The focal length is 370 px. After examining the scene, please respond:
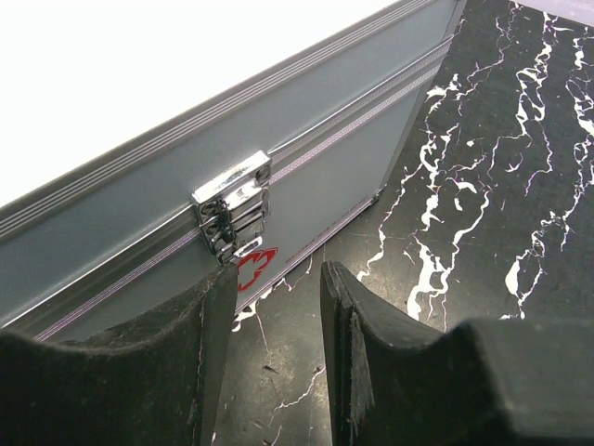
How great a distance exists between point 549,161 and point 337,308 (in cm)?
28.9

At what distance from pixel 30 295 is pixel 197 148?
0.055 meters

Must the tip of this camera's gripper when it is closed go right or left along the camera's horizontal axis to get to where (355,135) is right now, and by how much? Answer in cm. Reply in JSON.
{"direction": "right", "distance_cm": 3.4}

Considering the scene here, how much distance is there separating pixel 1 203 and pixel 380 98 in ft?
0.439

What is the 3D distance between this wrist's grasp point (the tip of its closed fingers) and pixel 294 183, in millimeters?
35

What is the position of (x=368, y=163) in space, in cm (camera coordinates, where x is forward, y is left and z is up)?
(20.1, -3.9, 3.5)

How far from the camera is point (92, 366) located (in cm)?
4.4

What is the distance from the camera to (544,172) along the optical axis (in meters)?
0.296

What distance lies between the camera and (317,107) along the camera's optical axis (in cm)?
12.5

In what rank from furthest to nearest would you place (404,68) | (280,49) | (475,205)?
(475,205)
(404,68)
(280,49)

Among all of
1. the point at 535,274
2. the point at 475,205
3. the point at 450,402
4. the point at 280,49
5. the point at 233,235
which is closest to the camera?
the point at 450,402

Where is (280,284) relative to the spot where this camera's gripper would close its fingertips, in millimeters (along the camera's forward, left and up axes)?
(84, 3, -20)

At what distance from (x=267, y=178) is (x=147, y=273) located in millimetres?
50

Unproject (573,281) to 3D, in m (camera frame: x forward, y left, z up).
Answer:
(0.247, -0.189, -0.037)

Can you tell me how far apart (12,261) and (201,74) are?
61 mm

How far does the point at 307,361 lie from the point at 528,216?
19.9 centimetres

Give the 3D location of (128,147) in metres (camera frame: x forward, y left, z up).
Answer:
(0.081, 0.038, 0.018)

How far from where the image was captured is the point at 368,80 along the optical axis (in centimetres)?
13.7

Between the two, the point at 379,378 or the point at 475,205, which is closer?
the point at 379,378

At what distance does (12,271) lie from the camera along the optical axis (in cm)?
8.1

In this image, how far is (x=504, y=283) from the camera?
0.243m

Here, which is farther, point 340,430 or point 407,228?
point 407,228

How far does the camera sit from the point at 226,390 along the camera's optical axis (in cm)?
20.0

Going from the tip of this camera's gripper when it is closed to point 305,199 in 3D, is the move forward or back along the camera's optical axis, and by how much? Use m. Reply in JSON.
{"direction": "forward", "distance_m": 0.023}

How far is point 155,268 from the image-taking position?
119 mm

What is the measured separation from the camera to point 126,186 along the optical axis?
0.088 meters

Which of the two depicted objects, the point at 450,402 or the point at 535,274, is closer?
the point at 450,402
